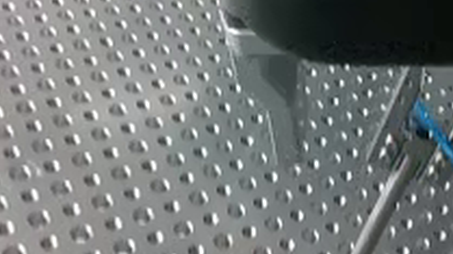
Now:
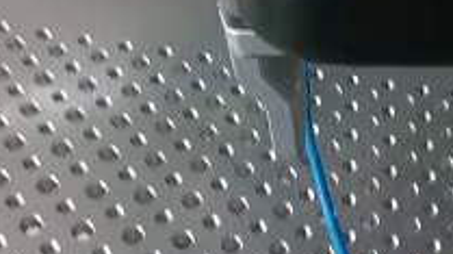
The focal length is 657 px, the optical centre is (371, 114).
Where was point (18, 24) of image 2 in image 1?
out of view
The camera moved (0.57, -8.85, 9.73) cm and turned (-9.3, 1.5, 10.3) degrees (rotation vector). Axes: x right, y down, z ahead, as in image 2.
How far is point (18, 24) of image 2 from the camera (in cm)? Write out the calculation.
Match in image 1: out of view, so can't triangulate
Depth ≈ 33.7 cm
